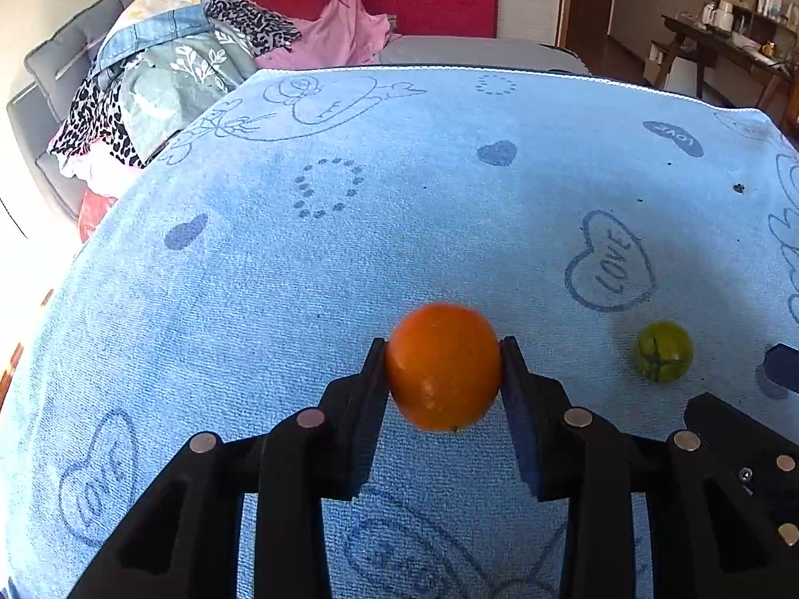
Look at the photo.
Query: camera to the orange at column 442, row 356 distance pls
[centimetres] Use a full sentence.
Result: The distance between the lens and the orange at column 442, row 356 is 10.1 centimetres.
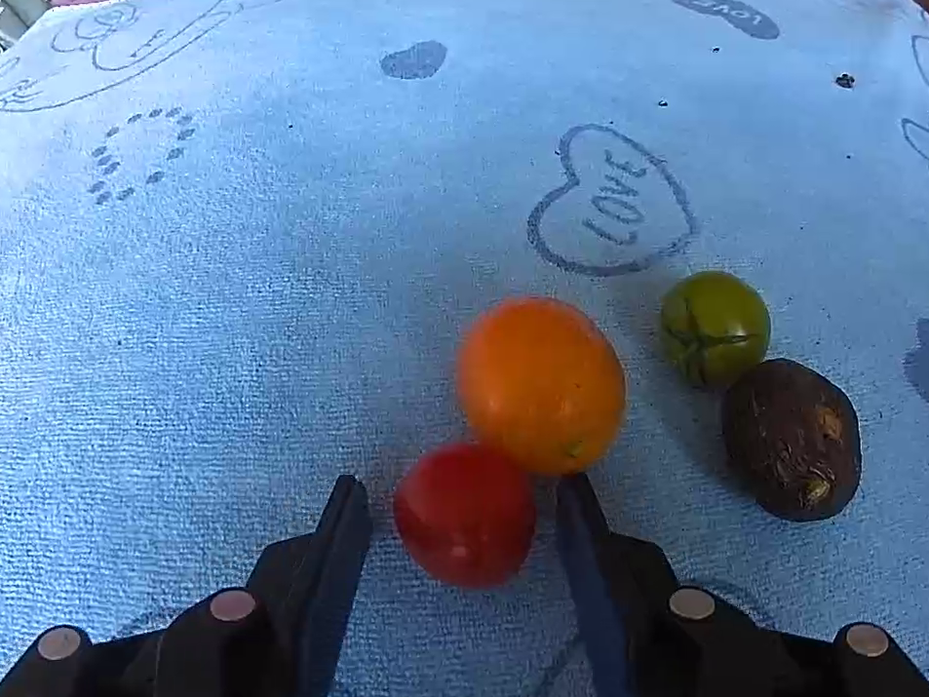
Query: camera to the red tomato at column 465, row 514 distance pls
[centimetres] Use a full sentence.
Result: The distance between the lens and the red tomato at column 465, row 514 is 10.6 centimetres.
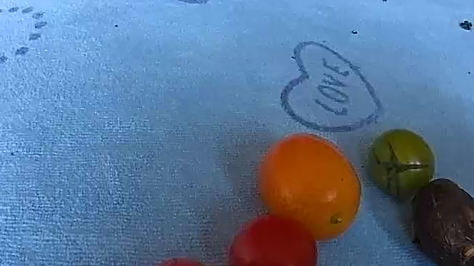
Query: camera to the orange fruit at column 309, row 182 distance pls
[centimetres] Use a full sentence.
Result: The distance between the lens and the orange fruit at column 309, row 182 is 14.0 centimetres.
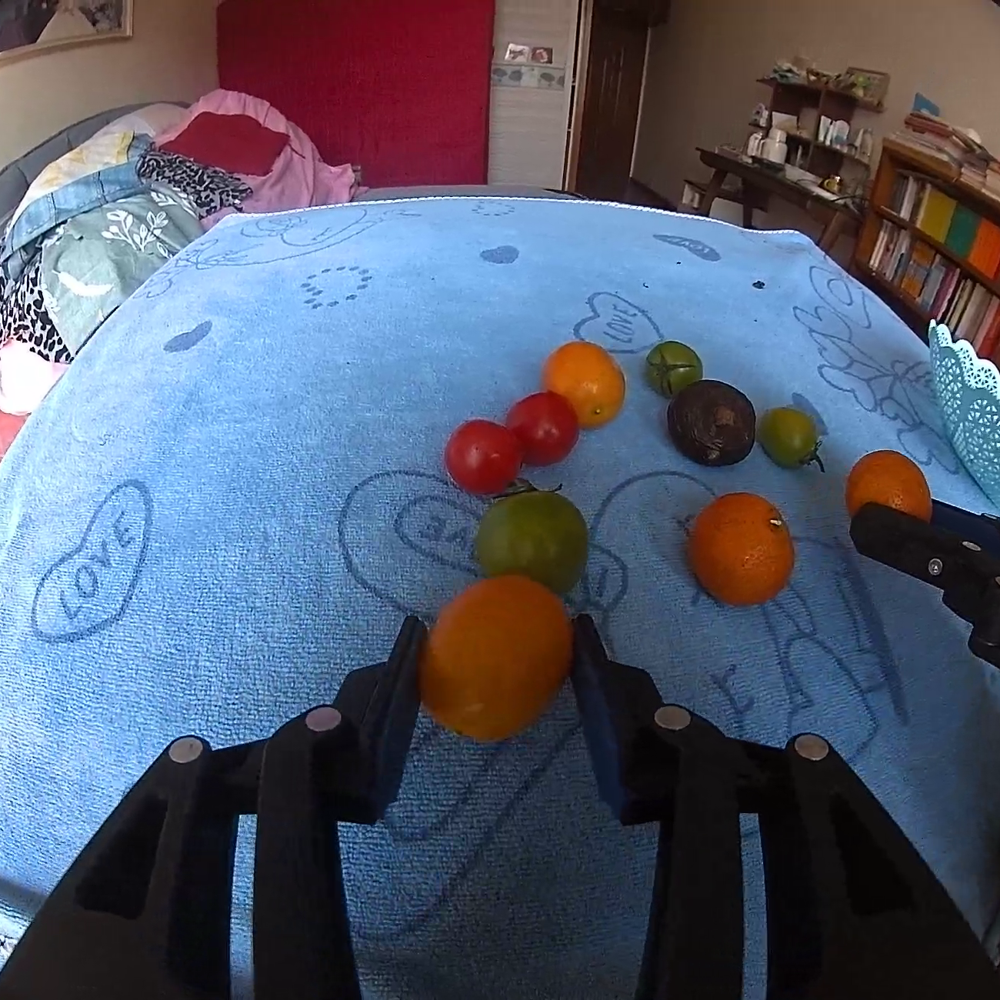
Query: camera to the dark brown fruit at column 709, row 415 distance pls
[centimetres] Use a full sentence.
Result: The distance between the lens and the dark brown fruit at column 709, row 415 is 18.4 centimetres.
